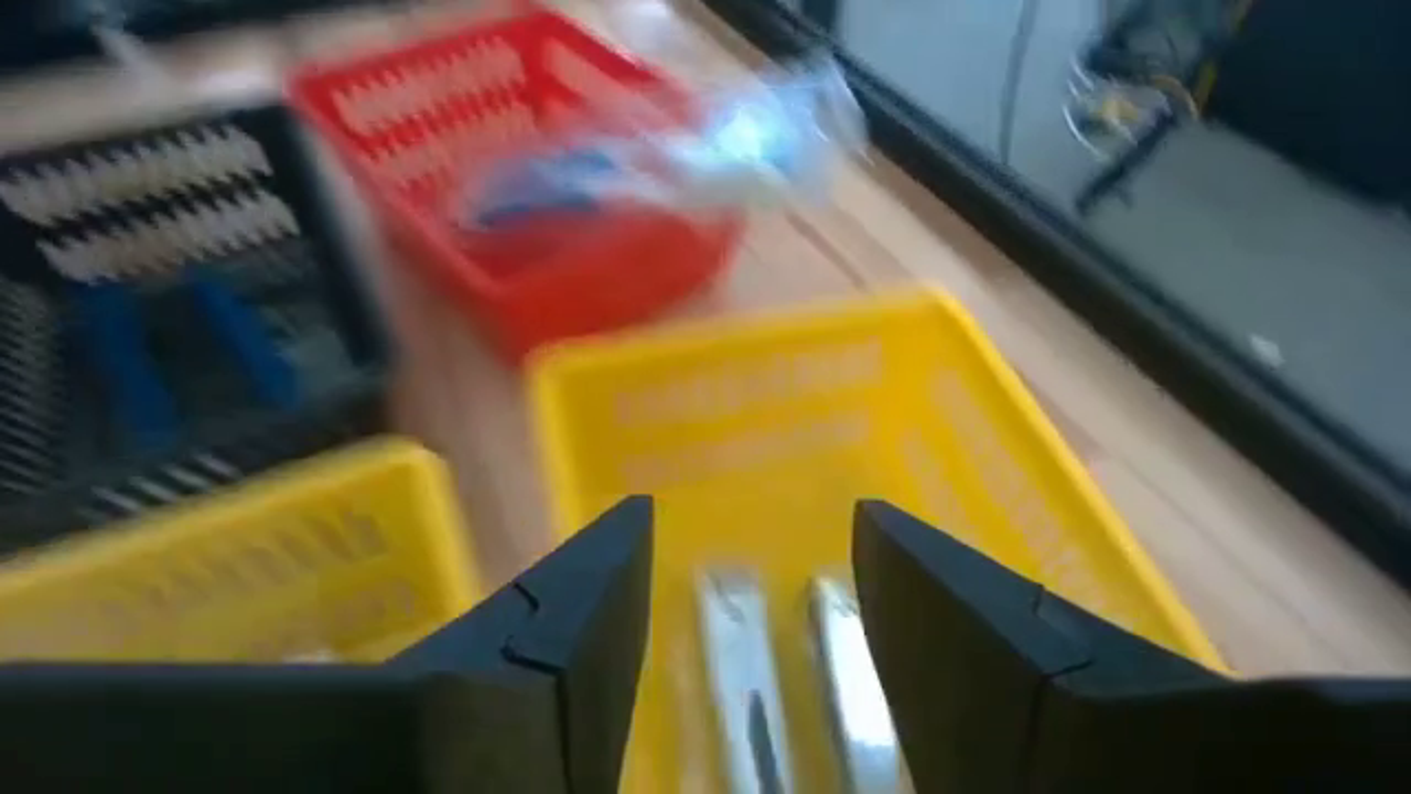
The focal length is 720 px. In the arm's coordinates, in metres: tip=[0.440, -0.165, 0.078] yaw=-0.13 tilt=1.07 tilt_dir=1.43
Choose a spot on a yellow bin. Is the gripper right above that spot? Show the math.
Yellow bin: pixel (772, 417)
Going straight down, the gripper lands at: (739, 692)
Offset right in the image: about 0.012 m
Offset up in the image: about 0.072 m
Image right, in the arm's axes = (cos(yaw), sin(yaw)) = (cos(-0.13), sin(-0.13)) = (0.992, -0.130)
Image up, in the arm's axes = (-sin(yaw), cos(yaw)) = (0.130, 0.992)
Move = offset right * image right + offset up * image up = 0.012 * (0.992, -0.130) + 0.072 * (0.130, 0.992) = (0.021, 0.070) m
Goal = tip + move = (0.440, -0.165) + (0.021, 0.070) = (0.461, -0.095) m
Length of the move = sqrt(0.021^2 + 0.070^2) = 0.073 m
Lined up (within 0.02 m)? 0.073 >= 0.02, so no
